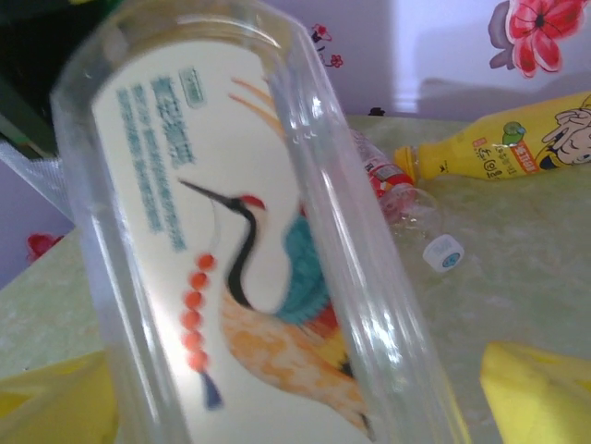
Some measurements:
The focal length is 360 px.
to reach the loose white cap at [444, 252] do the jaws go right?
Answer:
Yep.
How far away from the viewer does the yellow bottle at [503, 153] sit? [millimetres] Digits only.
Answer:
341
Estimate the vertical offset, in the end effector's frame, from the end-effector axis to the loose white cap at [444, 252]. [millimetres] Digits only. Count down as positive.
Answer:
76
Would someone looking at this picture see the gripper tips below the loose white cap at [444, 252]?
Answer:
Yep.
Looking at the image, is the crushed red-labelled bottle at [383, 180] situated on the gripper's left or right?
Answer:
right
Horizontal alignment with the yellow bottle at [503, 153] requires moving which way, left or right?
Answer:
right
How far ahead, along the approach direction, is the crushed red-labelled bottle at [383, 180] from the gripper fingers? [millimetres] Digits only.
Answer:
263
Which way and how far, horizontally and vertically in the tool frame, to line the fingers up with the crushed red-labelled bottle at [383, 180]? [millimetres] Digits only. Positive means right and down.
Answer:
81, 37
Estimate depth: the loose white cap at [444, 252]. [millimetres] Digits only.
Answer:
298
